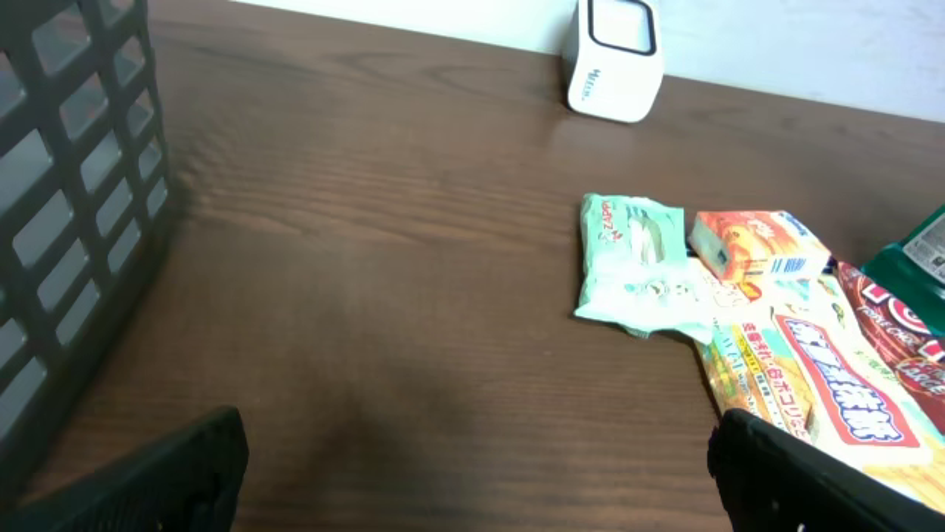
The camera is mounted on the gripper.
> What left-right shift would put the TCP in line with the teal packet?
10.2cm to the right.
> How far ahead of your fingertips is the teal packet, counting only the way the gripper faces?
18.7cm.
